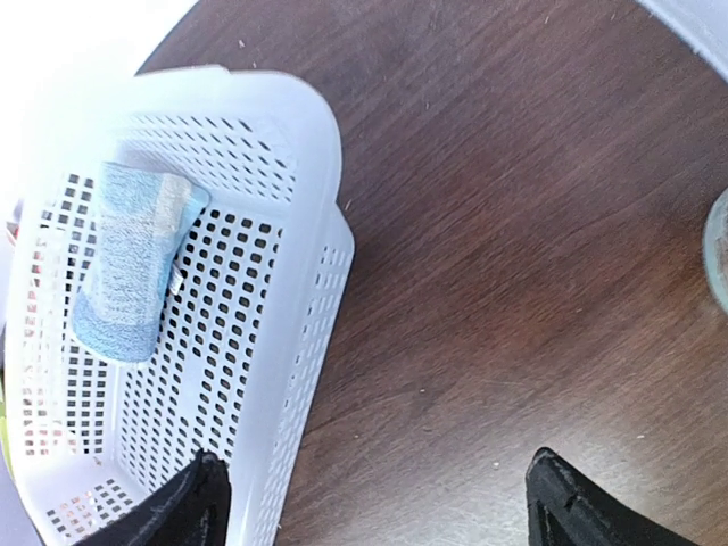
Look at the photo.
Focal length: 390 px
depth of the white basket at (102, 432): 27.3 cm.
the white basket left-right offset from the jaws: Left 24.6 cm.
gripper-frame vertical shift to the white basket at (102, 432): Down 15.8 cm.
